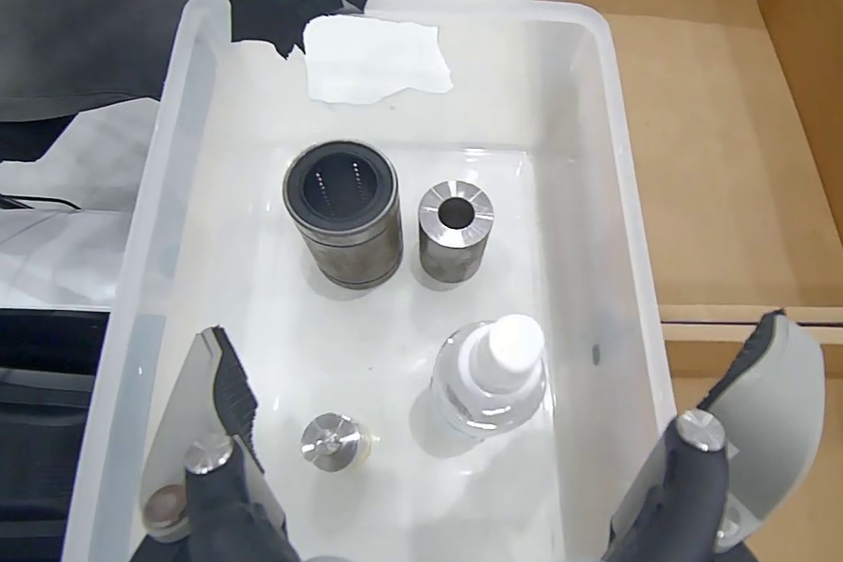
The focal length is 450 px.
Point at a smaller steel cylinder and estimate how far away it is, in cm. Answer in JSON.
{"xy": [453, 235], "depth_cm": 22.2}
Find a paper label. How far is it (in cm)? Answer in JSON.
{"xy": [374, 59], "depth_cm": 23.2}
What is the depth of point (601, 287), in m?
0.204
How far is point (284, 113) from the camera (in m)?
0.265
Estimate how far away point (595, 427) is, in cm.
20.6
